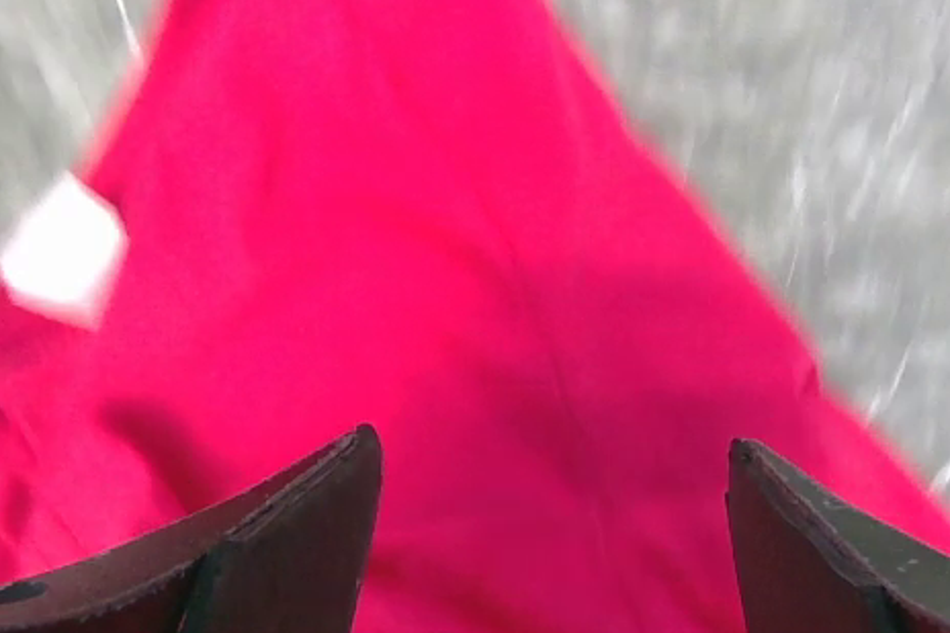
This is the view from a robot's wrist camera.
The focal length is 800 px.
end effector to the cloth seen at (402, 220) axial: 8 centimetres
Euclidean distance to the white label seen at (60, 261) from fingertips: 14 centimetres
